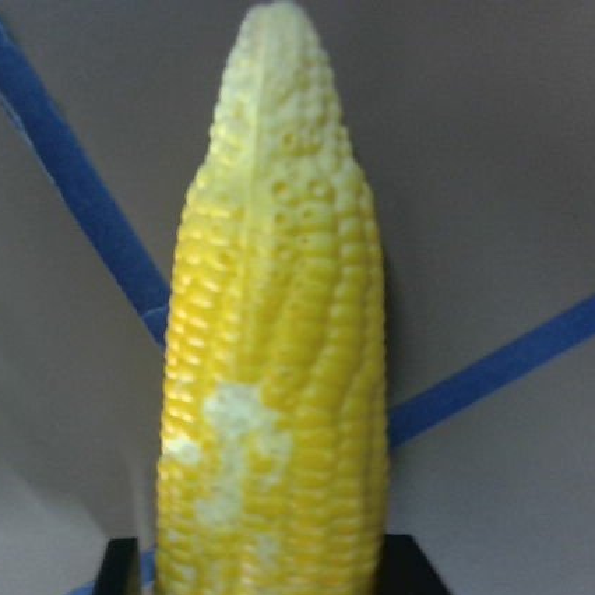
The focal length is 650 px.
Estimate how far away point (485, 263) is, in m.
0.162
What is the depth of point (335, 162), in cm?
11.8
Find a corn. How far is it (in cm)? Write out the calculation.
Position in the image: (274, 464)
Edge pixels: (168, 334), (383, 339)
Size in the image = √((383 − 168)² + (339 − 334)²) = 215 px
Real size ≈ 4.3 cm
Depth = focal length × real size / size in the image = 650 × 4.3 / 215 = 13.0 cm
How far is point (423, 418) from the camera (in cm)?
17.1
